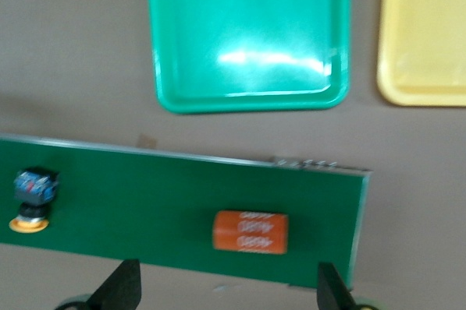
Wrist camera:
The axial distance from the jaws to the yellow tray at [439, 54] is 23.5 cm.
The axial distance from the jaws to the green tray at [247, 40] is 26.4 cm.
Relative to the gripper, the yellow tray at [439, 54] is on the right.
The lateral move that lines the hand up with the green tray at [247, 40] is 0.7 cm right.
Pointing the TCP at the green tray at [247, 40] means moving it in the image up.
